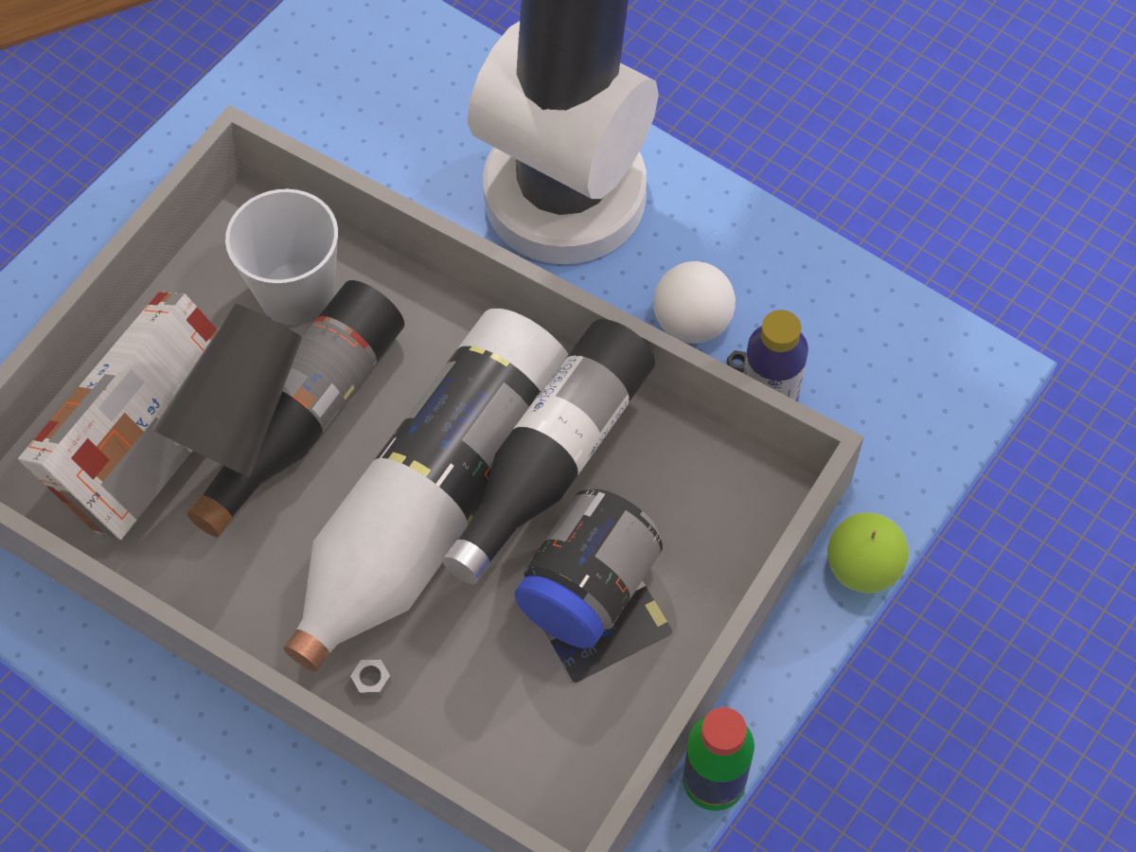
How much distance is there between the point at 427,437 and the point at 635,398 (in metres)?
0.199

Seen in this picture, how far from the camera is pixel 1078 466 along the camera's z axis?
86.57 inches

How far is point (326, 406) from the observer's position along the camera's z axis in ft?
4.850

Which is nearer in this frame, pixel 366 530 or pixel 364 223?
pixel 366 530

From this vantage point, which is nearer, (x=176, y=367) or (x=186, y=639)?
(x=186, y=639)

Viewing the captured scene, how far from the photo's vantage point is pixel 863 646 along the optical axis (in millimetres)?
2097

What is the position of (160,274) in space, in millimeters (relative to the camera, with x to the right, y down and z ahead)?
(-344, -128, 1590)

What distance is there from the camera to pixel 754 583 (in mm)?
1374

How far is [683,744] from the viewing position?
4.468 ft

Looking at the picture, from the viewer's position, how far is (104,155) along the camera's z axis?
95.36 inches

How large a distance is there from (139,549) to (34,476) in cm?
11.1

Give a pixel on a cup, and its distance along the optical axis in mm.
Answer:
[233,390], 1388 mm

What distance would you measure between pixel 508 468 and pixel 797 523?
21.8 centimetres

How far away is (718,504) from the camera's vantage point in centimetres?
148.4

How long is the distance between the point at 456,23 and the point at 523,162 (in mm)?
262

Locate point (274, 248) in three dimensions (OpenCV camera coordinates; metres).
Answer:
(-0.244, -0.148, 1.568)

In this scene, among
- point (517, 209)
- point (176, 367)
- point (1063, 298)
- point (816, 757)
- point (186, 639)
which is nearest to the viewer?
point (186, 639)

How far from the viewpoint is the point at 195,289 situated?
1.582 metres
